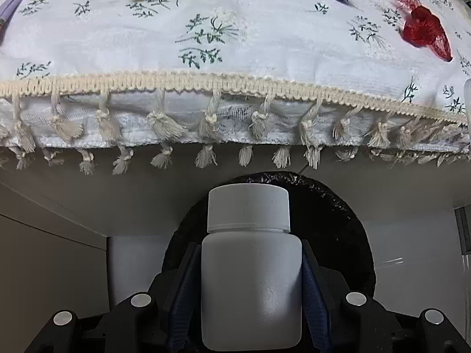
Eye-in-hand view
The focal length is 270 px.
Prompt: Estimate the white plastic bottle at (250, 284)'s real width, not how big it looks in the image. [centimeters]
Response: A grasp on the white plastic bottle at (250, 284) requires a jaw opening of about 3.9 centimeters.

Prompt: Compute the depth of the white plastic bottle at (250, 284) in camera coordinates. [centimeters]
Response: Measured from the camera, the white plastic bottle at (250, 284) is 9.5 centimeters away.

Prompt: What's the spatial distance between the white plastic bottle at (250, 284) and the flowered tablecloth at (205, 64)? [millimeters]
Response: The real-world distance between the white plastic bottle at (250, 284) and the flowered tablecloth at (205, 64) is approximately 109 millimeters.

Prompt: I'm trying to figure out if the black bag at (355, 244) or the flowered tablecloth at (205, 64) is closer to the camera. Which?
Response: Looking at the black bag at (355, 244) and the flowered tablecloth at (205, 64), the camera sits closer to the flowered tablecloth.

